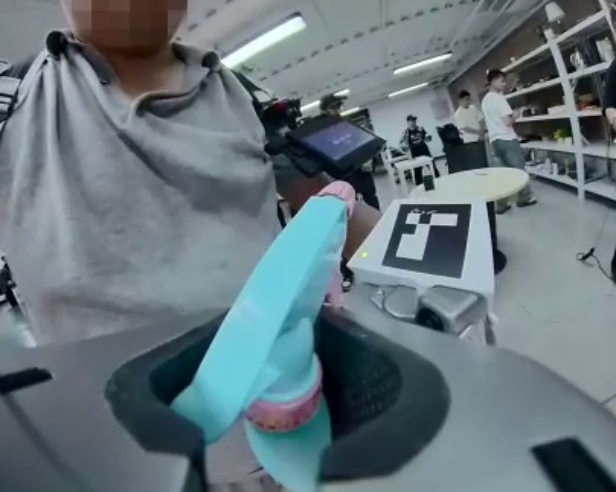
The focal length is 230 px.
Distance of the spot at 427,43 from camera < 20 ft? Write 1 for yes and 0 for no.
1
Can you tell how far the spot at 415,23 is from the camera? Answer in a sentence.
The spot at 415,23 appears at a camera distance of 7.5 ft.
Is distance camera to the spot at 404,49 smaller than 20 ft? Write 1 for yes and 0 for no.
1
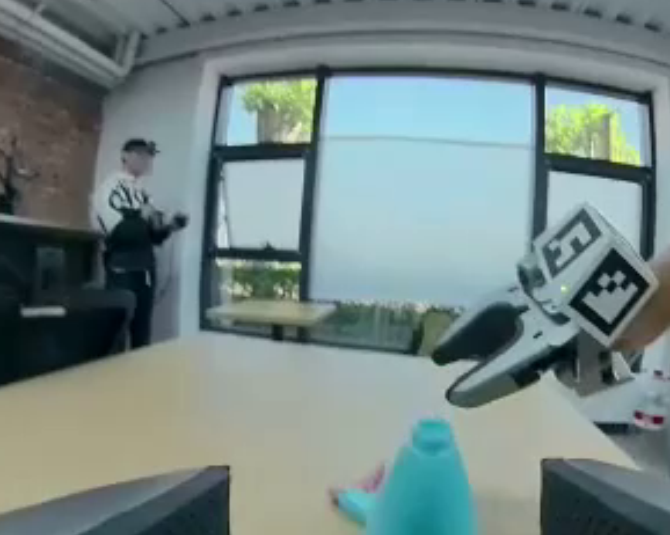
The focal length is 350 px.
Distance of the spot at 316,142 from camera < 20 ft? Write 1 for yes and 0 for no.
1
Can you tell how far the spot at 548,10 is from the camera? Answer in a sentence.
The spot at 548,10 appears at a camera distance of 6.1 ft.
Is distance camera to the spot at 117,105 smaller than 20 ft? Write 1 for yes and 0 for no.
1
